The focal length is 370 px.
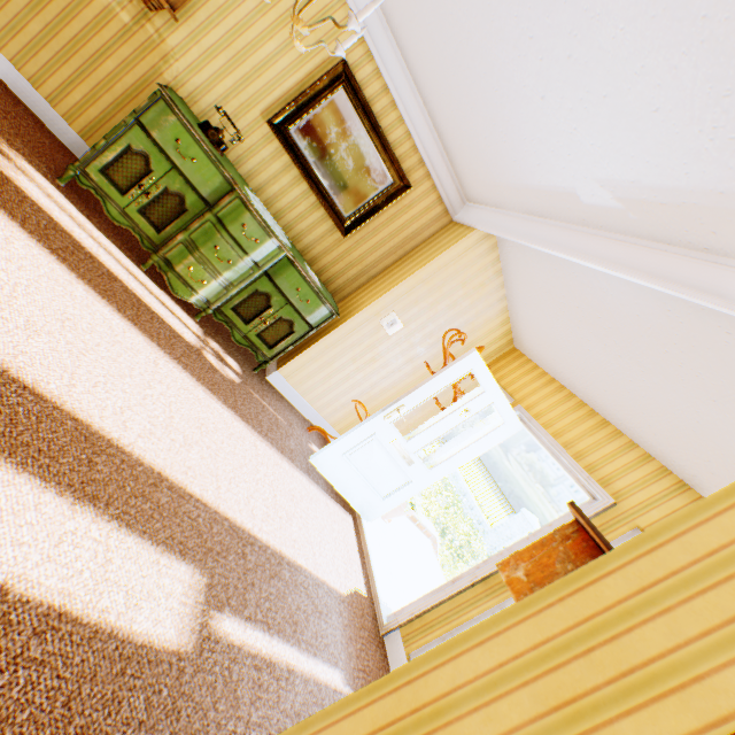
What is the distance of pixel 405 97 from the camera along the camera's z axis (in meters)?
3.89

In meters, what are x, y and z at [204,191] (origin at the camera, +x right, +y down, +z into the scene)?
(-1.46, -1.58, 3.29)

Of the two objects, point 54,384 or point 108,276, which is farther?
point 108,276

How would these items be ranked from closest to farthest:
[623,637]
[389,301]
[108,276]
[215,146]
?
[623,637]
[108,276]
[215,146]
[389,301]

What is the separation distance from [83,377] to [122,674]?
4.93 ft

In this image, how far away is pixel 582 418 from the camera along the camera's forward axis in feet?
12.1

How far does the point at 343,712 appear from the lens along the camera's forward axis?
59.2 inches

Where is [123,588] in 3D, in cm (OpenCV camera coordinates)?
(-109, 98, 163)

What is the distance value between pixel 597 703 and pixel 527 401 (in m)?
3.34

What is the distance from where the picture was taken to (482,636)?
1.42 m

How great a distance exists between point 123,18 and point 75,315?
9.55 feet

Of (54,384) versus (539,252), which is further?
(539,252)

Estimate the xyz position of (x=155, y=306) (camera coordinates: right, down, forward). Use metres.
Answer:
(-1.88, -0.55, 3.27)

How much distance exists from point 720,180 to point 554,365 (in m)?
2.65

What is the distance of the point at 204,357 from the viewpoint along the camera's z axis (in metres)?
3.48

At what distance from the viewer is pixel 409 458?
13.4 feet

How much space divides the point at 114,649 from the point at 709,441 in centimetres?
351

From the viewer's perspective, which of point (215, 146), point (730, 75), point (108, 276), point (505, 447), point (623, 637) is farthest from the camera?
point (505, 447)

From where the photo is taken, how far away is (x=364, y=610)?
3271 millimetres

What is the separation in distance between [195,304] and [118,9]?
8.51 feet

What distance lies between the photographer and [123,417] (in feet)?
7.24

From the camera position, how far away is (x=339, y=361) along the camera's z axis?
4.56 metres

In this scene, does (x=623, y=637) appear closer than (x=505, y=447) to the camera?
Yes
